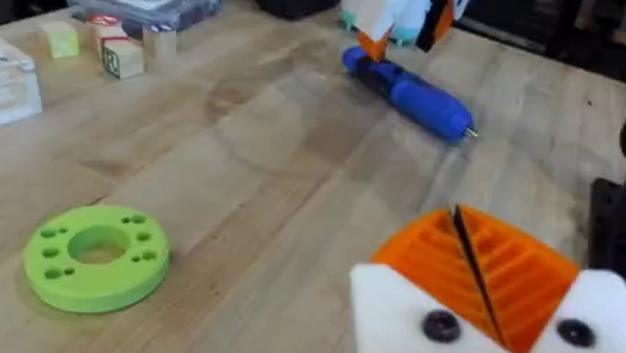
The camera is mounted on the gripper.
What is the depth value of the spot at pixel [573, 244]? Tell me briefly.

Roughly 46.5 centimetres.

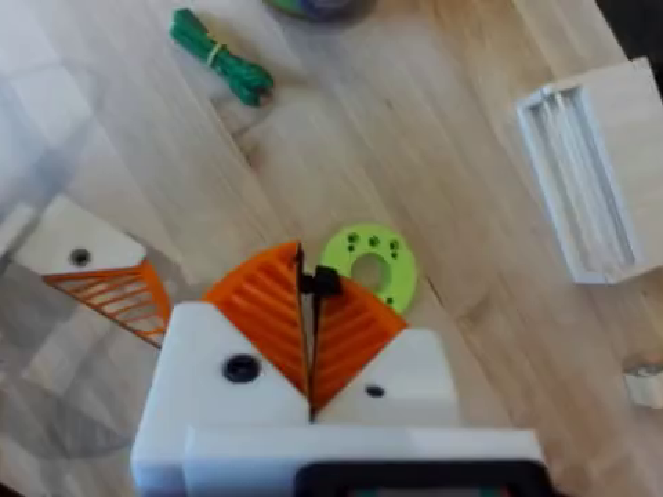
What is the depth value of the spot at pixel [73, 232]? Tell me briefly.

Roughly 24.9 centimetres.

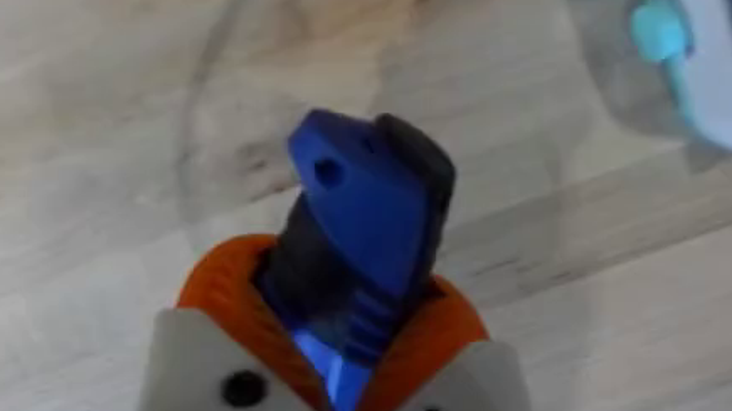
What is the depth value of the spot at pixel [327, 100]? Tell me briefly.

Roughly 28.7 centimetres.

